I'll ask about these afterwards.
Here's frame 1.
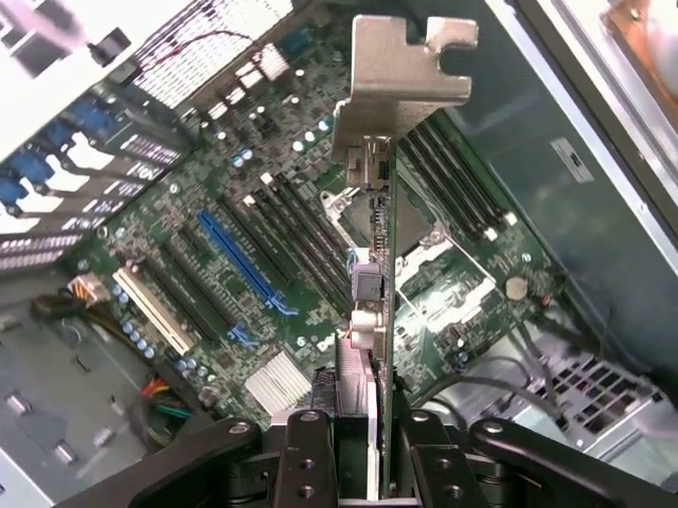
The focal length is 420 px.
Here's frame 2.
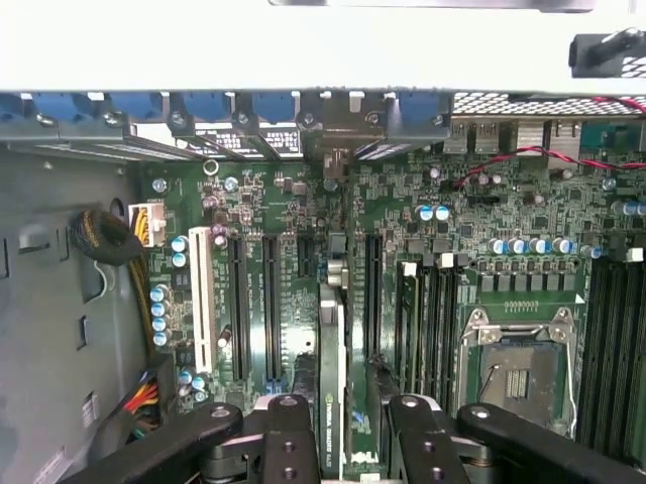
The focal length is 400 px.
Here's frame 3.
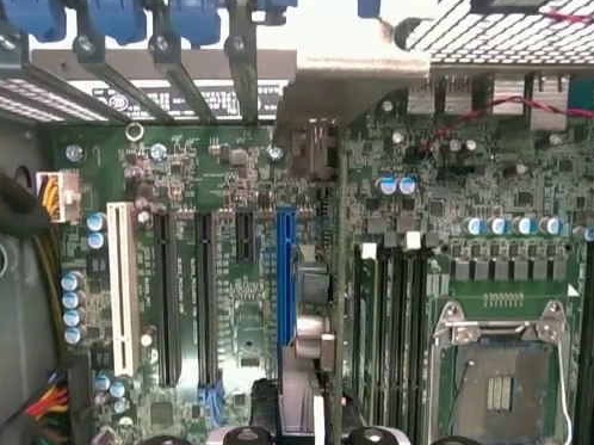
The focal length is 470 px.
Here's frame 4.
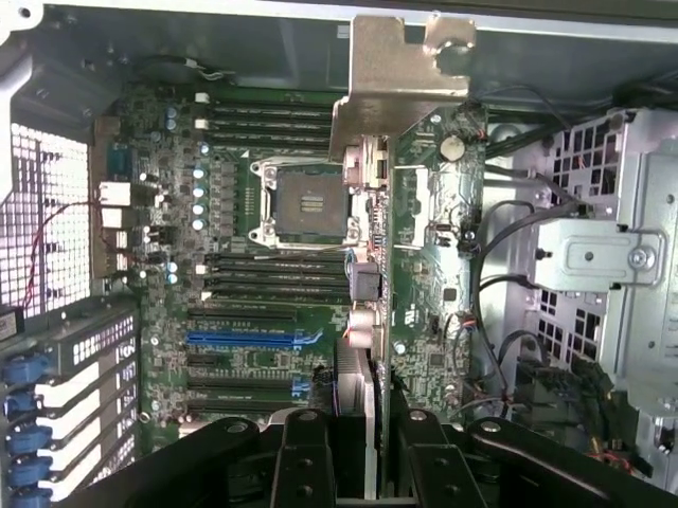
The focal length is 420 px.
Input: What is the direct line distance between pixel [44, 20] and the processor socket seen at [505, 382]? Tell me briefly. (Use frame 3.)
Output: Best guess: 26.1 centimetres.
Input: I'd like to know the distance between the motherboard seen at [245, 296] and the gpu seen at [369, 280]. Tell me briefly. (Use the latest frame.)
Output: 23.8 centimetres or so.
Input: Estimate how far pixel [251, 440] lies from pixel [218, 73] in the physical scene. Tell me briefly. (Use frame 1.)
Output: About 27.5 centimetres apart.
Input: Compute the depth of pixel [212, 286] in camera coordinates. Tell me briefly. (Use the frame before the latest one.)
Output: Maybe 23.7 centimetres.
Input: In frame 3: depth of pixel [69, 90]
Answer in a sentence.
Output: The depth is 15.7 centimetres.
